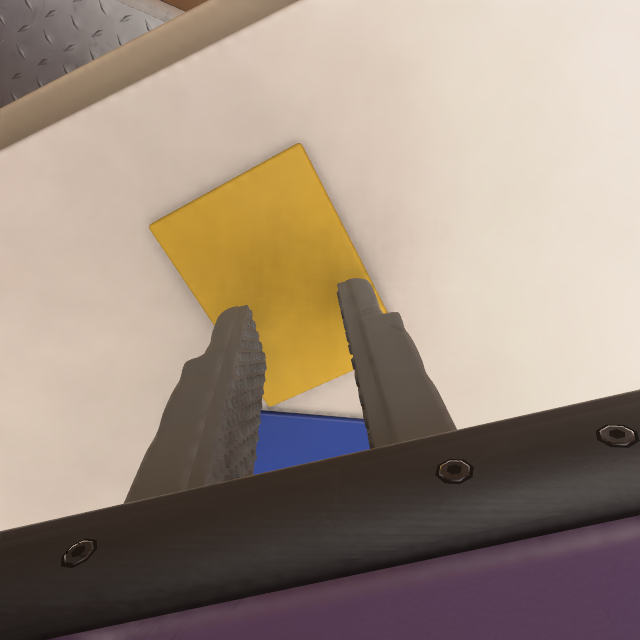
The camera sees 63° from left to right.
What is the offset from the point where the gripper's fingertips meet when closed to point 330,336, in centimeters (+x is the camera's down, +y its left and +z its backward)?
(0.5, -1.1, -2.5)

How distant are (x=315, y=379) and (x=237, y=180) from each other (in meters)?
0.09

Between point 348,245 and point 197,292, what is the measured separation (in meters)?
0.06

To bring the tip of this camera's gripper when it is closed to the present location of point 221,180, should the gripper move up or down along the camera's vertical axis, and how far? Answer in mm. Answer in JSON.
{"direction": "up", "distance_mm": 51}

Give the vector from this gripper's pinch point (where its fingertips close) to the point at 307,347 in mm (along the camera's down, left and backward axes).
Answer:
(10, -2, -27)

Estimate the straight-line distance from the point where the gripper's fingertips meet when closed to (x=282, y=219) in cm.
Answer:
3.9

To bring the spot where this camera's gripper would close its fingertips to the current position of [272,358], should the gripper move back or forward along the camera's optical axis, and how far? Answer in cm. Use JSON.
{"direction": "forward", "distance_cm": 2.9}

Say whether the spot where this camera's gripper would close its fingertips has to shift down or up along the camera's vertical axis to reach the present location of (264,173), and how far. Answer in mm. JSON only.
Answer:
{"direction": "up", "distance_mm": 53}

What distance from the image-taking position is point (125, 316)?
0.691ft

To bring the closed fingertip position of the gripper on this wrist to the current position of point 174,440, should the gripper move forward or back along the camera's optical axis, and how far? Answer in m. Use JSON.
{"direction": "back", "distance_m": 0.076}

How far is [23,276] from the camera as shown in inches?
8.01

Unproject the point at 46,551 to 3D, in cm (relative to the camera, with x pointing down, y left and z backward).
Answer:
(3.1, 3.7, -7.1)

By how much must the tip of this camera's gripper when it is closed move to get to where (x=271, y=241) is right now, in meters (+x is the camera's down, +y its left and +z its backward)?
(-0.030, 0.011, -0.008)

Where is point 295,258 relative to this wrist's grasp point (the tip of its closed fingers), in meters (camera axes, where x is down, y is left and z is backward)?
(-0.025, 0.002, -0.011)

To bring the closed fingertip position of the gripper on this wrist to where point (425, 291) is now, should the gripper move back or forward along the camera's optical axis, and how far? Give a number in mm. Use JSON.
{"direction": "forward", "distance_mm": 20}

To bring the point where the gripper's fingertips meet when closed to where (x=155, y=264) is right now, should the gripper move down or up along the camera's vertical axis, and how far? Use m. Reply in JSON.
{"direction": "up", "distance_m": 0.023}

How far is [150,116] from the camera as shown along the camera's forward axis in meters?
0.18

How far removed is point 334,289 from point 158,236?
0.07m

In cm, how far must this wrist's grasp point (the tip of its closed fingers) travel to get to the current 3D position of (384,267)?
4.1

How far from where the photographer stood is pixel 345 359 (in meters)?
0.21
